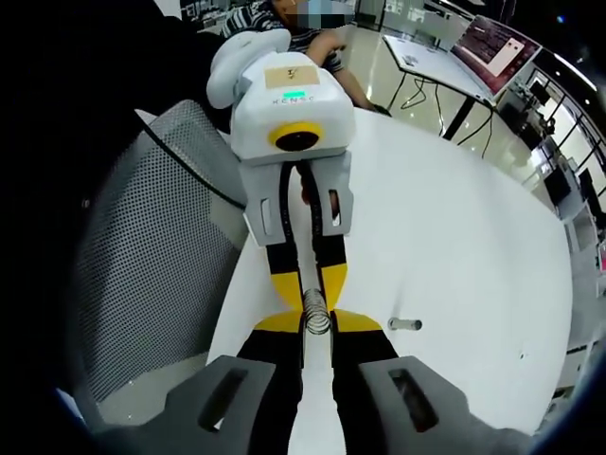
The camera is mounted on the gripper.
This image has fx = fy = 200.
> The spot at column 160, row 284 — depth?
The depth of the spot at column 160, row 284 is 16.1 centimeters.
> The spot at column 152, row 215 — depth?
The depth of the spot at column 152, row 215 is 15.0 centimeters.
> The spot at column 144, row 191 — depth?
The depth of the spot at column 144, row 191 is 13.7 centimeters.
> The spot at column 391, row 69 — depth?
The depth of the spot at column 391, row 69 is 192.4 centimeters.
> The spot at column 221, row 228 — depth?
The depth of the spot at column 221, row 228 is 23.9 centimeters.
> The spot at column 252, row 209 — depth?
The depth of the spot at column 252, row 209 is 14.3 centimeters.
